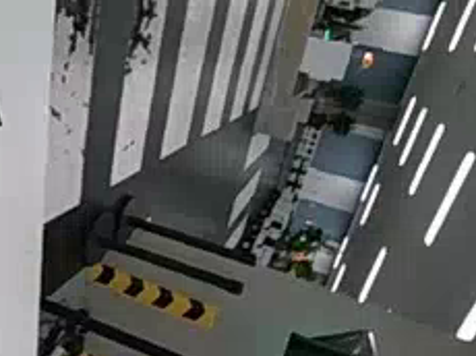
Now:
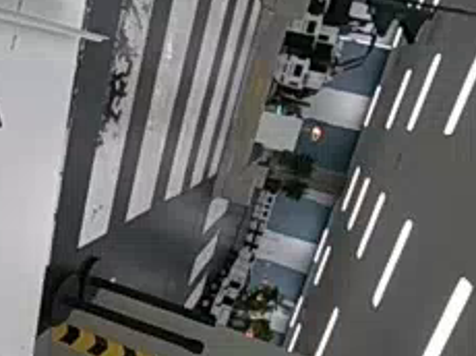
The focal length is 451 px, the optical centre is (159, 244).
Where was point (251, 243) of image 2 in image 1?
[294, 182]
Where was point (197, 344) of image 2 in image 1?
[236, 285]
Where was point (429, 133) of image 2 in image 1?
out of view
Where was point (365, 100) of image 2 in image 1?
[425, 20]
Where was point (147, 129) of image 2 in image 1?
[181, 56]
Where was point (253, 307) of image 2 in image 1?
[296, 248]
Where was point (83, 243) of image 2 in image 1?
[116, 180]
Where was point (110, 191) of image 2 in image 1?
[142, 125]
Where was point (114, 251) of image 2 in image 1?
[149, 190]
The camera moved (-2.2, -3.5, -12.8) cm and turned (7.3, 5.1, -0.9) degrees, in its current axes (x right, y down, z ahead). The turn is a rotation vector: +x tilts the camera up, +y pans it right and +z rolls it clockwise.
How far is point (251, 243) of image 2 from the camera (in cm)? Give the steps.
In image 1: (294, 182)
Lens distortion: small
Corrected for the turn = (294, 182) rotated by (-7.3, -5.1, 0.9) degrees = (251, 242)
Disparity in y = 242 - 243 = -1 px, too small to triangulate
Estimated depth ≈ 1492.0 cm
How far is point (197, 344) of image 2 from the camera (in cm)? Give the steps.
In image 1: (236, 285)
Lens distortion: small
Corrected for the turn = (236, 285) rotated by (-7.3, -5.1, 0.9) degrees = (195, 344)
Disparity in x = 195 - 197 = -2 px, too small to triangulate
Estimated depth ≈ 248.2 cm
